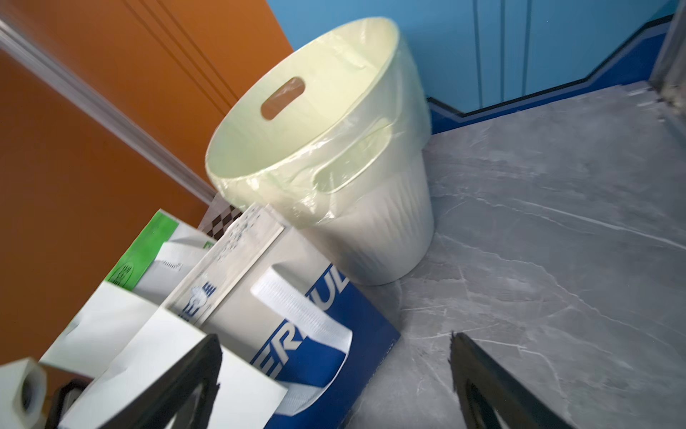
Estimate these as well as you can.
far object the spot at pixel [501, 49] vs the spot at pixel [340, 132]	spot at pixel [501, 49]
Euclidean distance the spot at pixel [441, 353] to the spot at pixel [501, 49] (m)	0.49
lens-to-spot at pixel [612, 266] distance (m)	0.30
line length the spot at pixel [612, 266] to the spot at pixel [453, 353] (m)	0.36
